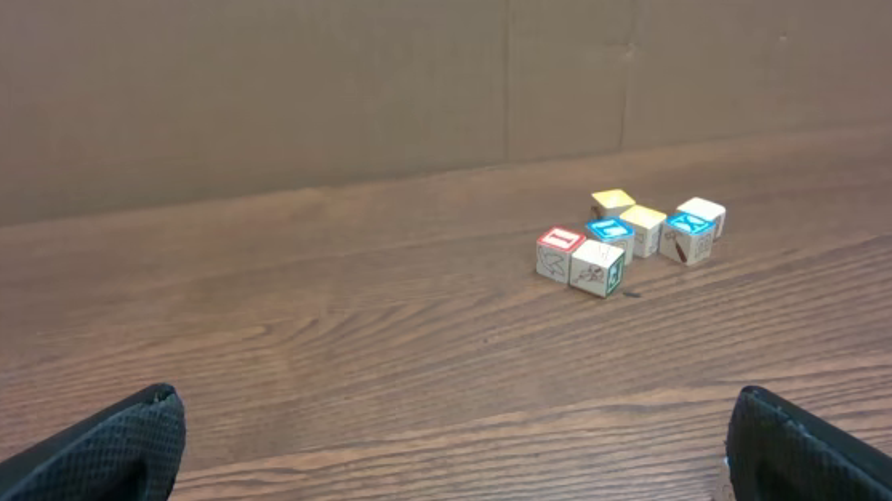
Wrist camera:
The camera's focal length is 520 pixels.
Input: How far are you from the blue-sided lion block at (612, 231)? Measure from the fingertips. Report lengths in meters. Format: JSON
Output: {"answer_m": 0.353}
